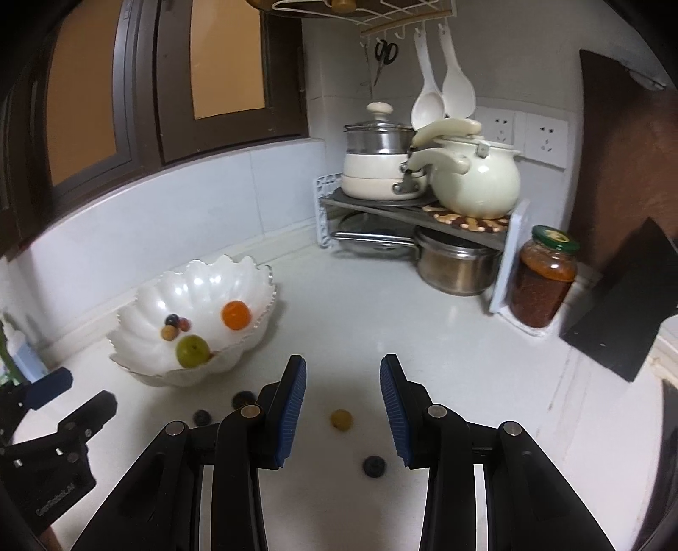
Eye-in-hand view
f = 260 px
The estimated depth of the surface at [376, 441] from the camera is 9.0 in.
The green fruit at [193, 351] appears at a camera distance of 11.1 in.
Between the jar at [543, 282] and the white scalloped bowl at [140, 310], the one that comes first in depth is the jar.
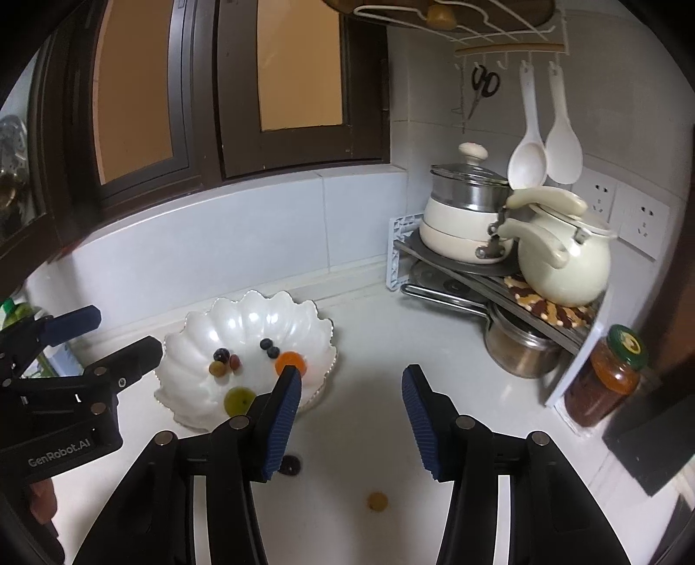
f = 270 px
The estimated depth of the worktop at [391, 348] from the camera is 17.4 in.
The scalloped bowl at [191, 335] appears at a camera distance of 15.7 in.
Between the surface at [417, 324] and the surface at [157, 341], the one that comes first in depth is the surface at [157, 341].
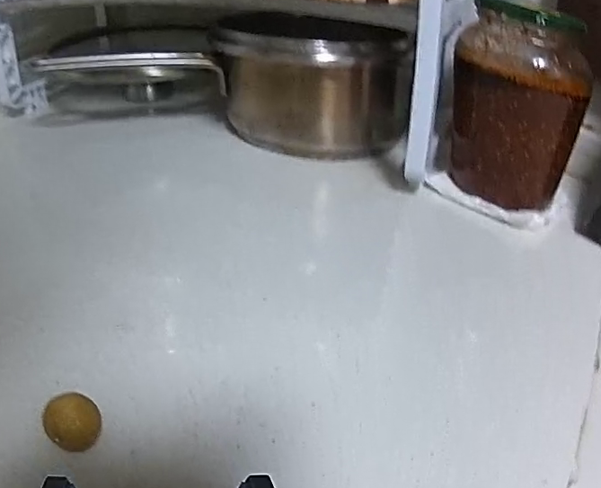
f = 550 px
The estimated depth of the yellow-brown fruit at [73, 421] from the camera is 7.0 in.
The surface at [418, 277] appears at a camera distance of 12.1 in.
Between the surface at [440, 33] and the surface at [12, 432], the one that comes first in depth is the surface at [12, 432].
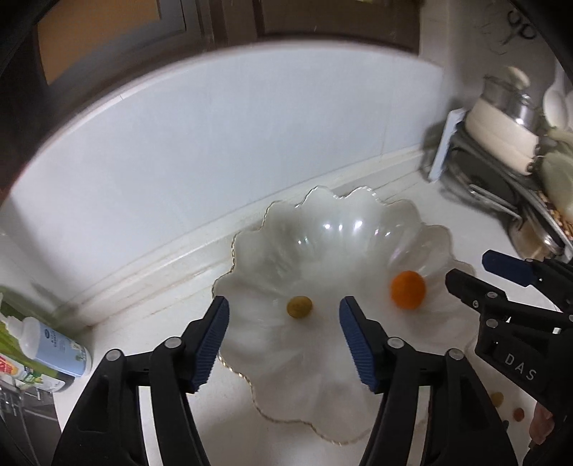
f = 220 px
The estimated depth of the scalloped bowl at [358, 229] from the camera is 11.1 in.
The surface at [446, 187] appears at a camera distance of 14.8 in.
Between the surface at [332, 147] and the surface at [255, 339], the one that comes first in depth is the surface at [255, 339].
